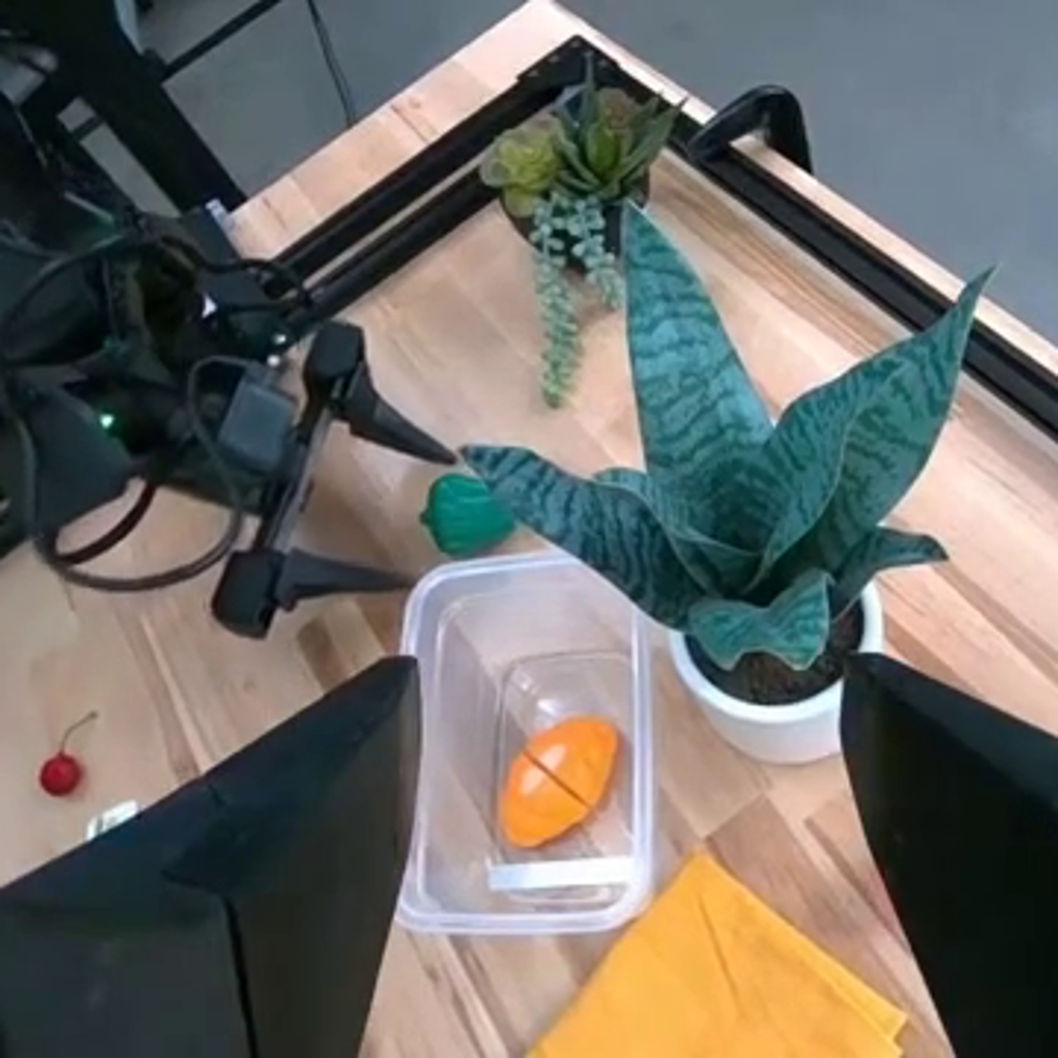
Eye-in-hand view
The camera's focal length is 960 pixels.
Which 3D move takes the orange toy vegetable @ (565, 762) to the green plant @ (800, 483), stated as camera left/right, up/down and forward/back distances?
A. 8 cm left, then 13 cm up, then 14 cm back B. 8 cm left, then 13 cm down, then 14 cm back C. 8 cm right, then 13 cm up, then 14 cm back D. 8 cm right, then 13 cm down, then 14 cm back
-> C
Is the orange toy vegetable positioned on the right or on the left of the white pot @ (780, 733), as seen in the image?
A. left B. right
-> A
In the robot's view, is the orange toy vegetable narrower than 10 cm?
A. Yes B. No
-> A
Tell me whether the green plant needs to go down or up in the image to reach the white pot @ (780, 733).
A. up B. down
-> B
